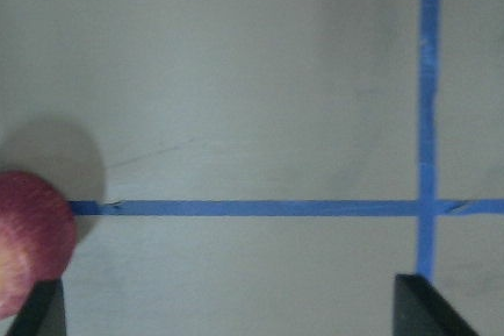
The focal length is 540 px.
Q: Give the along-axis distance from the fingertip plane to the apple @ (4, 236). I need it in cm.
A: 10.9 centimeters
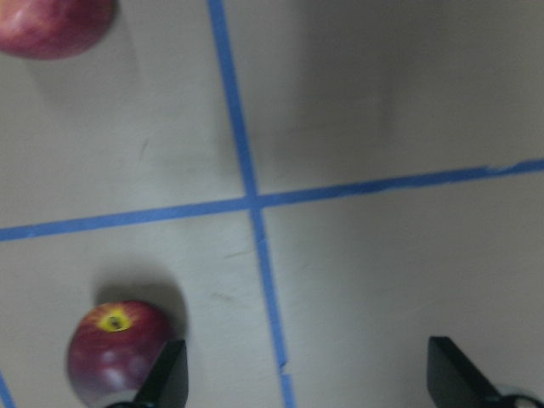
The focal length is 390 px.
Q: Give the along-axis distance from the fingertip plane to the apple @ (38, 29). I need it in cm.
A: 5.8 centimeters
